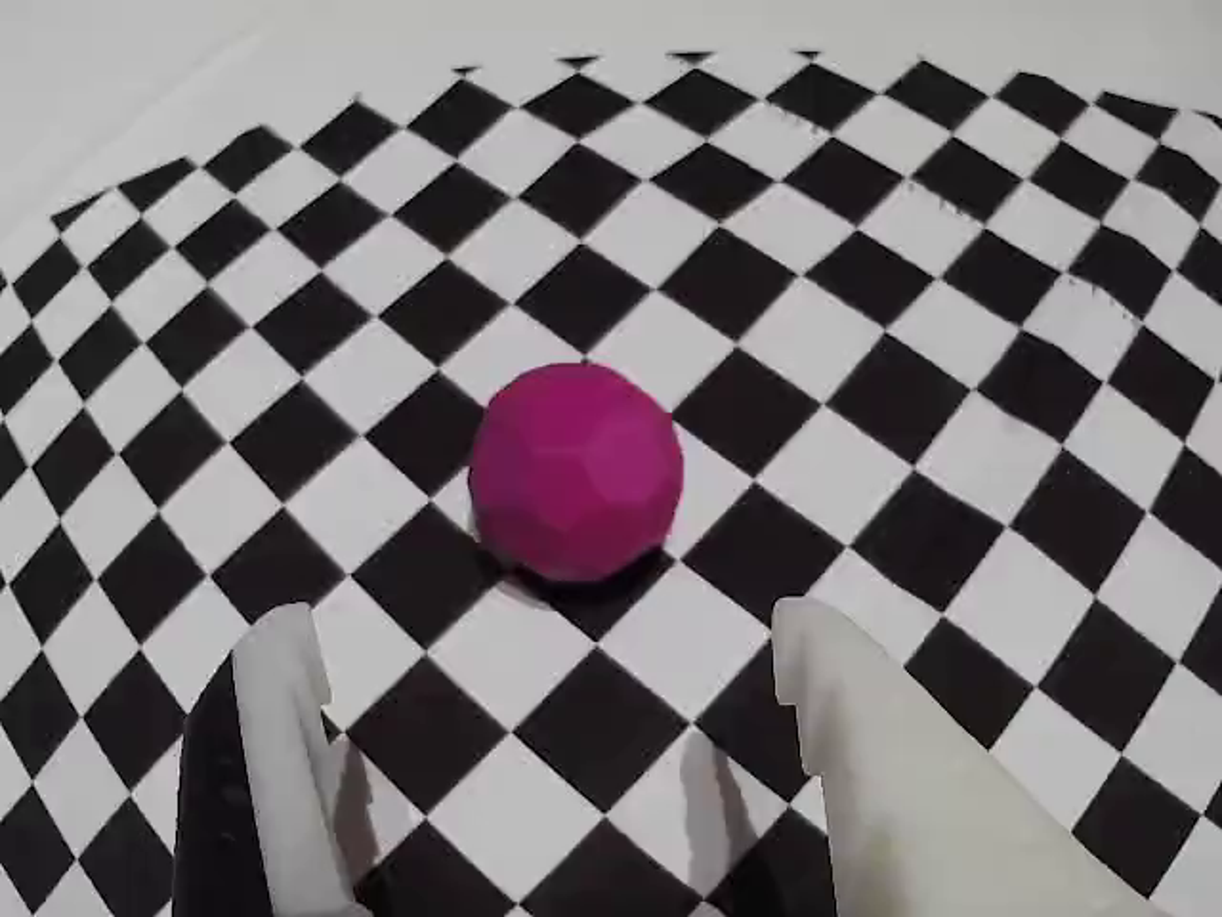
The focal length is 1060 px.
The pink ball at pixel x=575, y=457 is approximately three centimetres in width.
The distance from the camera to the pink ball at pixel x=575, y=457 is fifteen centimetres.
